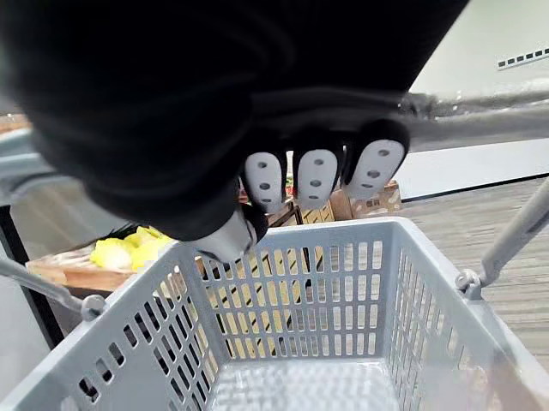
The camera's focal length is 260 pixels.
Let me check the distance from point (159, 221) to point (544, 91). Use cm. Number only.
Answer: 10.4
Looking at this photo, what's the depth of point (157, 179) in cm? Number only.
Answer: 5.9
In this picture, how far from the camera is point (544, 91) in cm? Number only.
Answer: 6.3
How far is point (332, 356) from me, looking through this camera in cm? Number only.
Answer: 34.0
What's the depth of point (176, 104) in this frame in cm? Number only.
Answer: 5.2
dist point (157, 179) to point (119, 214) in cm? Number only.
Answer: 1.8
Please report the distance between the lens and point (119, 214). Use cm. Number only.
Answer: 6.8
